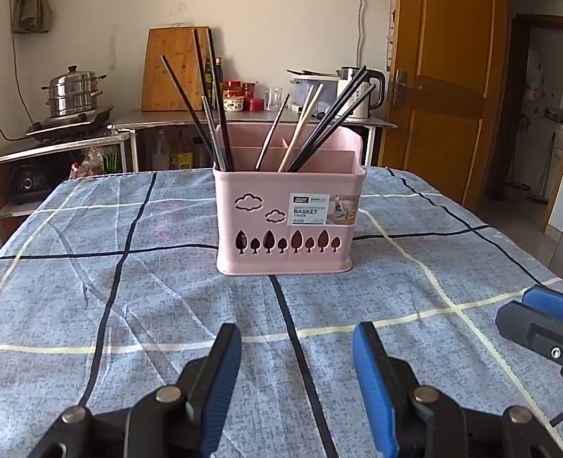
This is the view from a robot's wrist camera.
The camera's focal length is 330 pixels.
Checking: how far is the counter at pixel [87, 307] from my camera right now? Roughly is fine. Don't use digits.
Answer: Two hundred sixty-eight millimetres.
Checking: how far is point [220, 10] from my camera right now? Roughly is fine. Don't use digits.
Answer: One thousand three hundred eighty-seven millimetres.
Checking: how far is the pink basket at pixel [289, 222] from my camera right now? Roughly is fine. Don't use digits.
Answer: Three hundred twenty-five millimetres.
